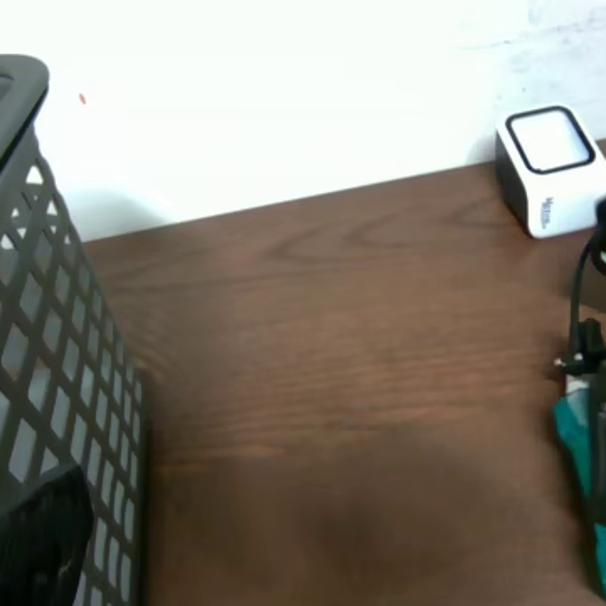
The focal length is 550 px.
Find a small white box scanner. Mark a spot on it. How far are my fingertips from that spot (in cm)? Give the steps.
Where the fingertips would meet: pixel (340, 497), depth ≈ 9.5 cm
Small white box scanner: pixel (552, 170), depth ≈ 53.3 cm
Forward = object depth - fingertip depth = 53.3 - 9.5 = 43.8 cm
Right of the fingertips ≈ 20.3 cm
Down from the fingertips ≈ -16.4 cm
Total distance = √(forward² + right² + down²) = √(43.8² + 20.3² + (-16.4)²) = 51.0 cm
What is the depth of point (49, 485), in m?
0.083
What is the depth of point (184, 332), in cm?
53.6
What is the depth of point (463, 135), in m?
0.652
